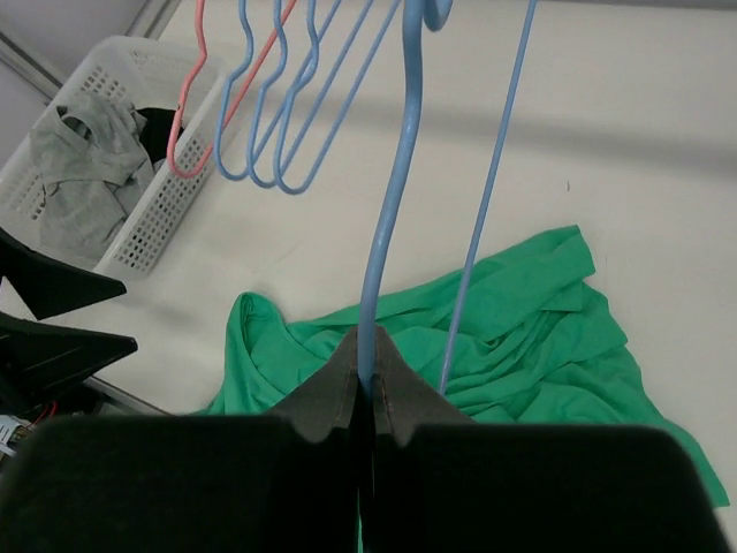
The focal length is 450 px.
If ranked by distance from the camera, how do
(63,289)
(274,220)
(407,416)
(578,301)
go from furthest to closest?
(274,220) → (578,301) → (63,289) → (407,416)

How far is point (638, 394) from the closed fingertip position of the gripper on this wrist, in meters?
0.376

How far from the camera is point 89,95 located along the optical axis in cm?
54.2

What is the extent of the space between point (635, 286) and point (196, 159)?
56.7cm

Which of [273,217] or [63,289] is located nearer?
[63,289]

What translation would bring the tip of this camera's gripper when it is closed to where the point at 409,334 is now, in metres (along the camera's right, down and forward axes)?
(0.043, 0.038, 0.327)

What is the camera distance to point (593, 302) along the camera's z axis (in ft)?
1.521

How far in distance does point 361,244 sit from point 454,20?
1.245 ft

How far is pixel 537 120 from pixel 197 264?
0.489 metres

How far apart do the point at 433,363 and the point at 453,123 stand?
0.328 meters

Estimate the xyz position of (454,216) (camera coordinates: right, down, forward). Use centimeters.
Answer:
(10.4, -8.1, 55.1)

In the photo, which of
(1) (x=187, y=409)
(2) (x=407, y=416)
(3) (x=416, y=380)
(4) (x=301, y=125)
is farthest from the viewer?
(4) (x=301, y=125)

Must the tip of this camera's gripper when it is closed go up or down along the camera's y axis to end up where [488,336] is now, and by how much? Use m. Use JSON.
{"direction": "down", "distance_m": 0.039}

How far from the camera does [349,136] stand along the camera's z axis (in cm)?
63.1

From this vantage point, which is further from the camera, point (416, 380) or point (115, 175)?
point (115, 175)

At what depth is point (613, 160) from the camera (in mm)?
528

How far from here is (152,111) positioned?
2.025 ft

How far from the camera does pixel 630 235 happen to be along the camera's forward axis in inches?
19.41

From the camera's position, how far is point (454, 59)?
635mm

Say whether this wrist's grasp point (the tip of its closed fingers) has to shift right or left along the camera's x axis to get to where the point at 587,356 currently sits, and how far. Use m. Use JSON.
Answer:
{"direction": "right", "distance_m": 0.217}

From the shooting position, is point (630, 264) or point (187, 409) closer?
point (630, 264)

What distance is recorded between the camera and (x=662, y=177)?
1.662 feet

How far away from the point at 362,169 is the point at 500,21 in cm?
30.0

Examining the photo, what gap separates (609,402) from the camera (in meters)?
0.420

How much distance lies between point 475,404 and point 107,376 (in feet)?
1.562

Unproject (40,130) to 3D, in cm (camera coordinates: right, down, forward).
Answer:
(-39.0, -18.0, 52.7)

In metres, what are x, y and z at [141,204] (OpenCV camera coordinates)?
(-0.276, -0.094, 0.539)
